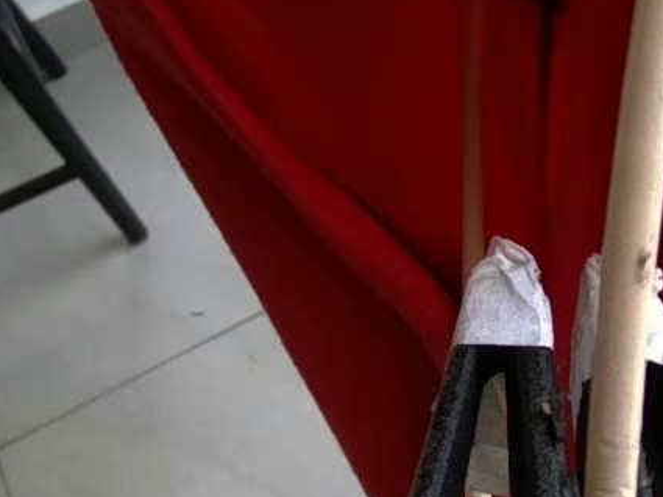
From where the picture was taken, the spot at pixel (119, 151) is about 1398mm away.
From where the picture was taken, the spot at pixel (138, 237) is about 1278mm away.
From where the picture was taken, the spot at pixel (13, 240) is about 1338mm away.
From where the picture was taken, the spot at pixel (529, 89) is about 156mm away.
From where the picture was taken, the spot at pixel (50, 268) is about 1289mm away.
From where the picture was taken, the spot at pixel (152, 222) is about 1300mm away.
